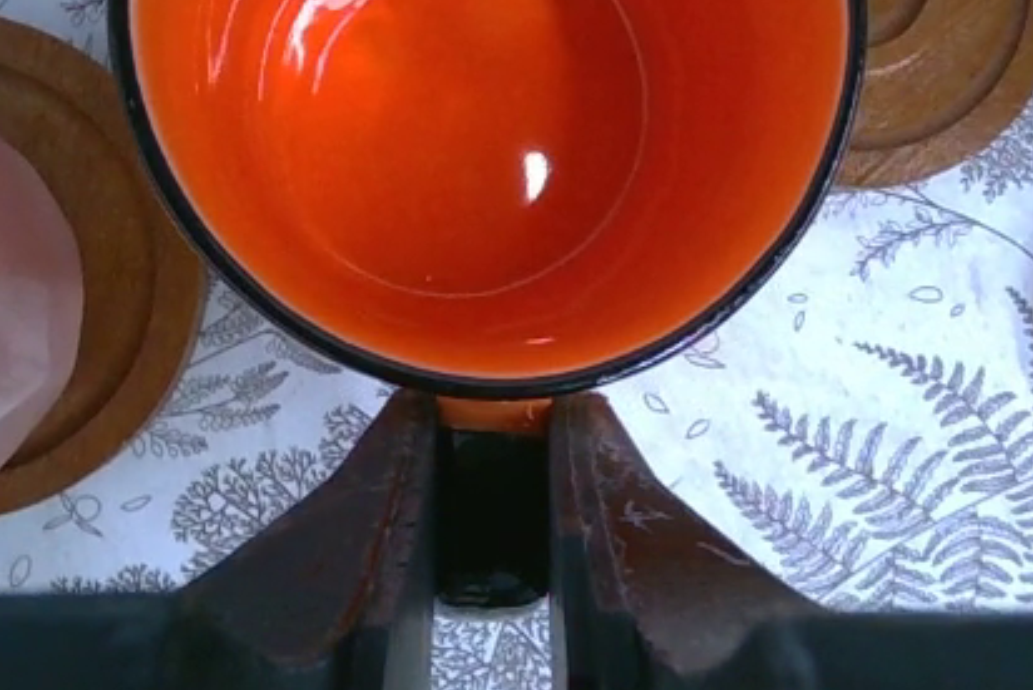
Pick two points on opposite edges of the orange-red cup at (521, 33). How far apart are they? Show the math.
True span ≈ 8.4 cm
Endpoints: (111, 33), (863, 33)
Apparent span = 863 − 111 = 752 px
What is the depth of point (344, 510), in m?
0.095
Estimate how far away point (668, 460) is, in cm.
26.0
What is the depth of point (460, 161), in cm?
16.5
